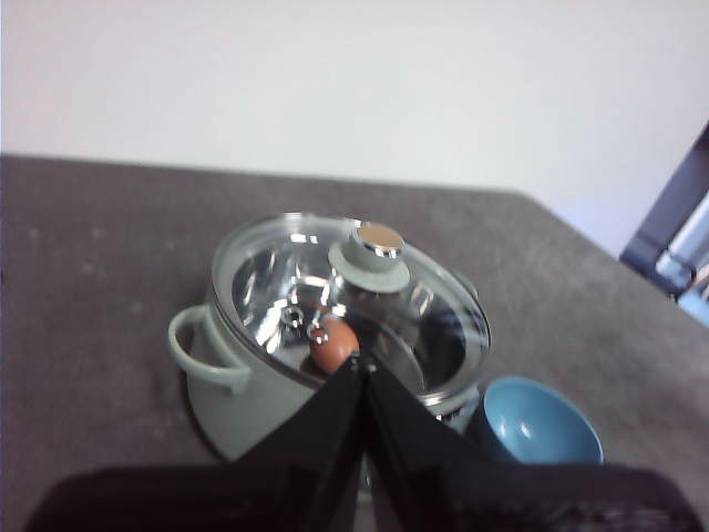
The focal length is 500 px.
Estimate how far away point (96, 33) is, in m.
0.647
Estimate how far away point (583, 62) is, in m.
1.064
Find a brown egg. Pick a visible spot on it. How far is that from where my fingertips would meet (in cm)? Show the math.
Where the fingertips would meet: pixel (362, 368), depth ≈ 13.3 cm
Brown egg: pixel (334, 345), depth ≈ 45.1 cm
Ahead = object depth - fingertip depth = 45.1 - 13.3 = 31.8 cm
Right of the fingertips ≈ -2.6 cm
Down from the fingertips ≈ 4.4 cm
Straight-line distance = √(ahead² + right² + down²) = √(31.8² + (-2.6)² + 4.4²) = 32.2 cm
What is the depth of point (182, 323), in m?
0.354
